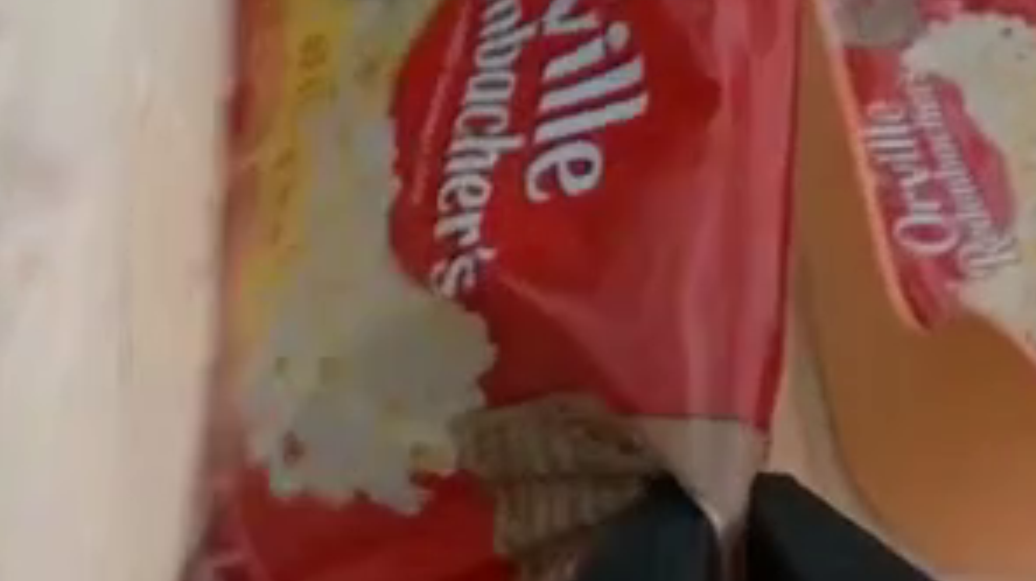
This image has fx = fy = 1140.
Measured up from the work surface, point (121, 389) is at 0.0cm.
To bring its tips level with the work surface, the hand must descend 19.6cm.
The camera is 29.5cm above the work surface.
